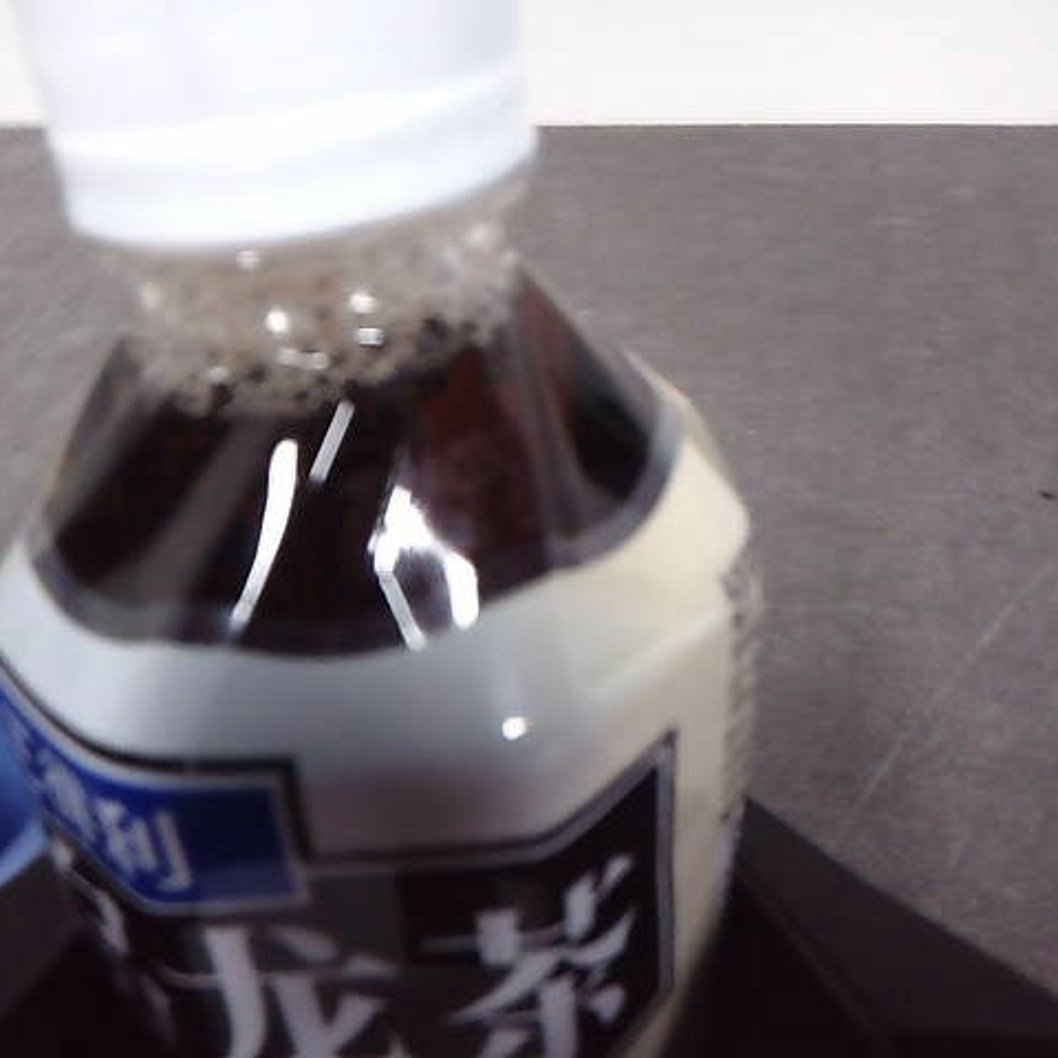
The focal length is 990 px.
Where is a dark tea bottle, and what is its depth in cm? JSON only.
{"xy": [371, 660], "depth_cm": 5.5}
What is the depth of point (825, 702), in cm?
28.5
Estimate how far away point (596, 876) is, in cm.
6.1
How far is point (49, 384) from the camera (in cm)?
42.9
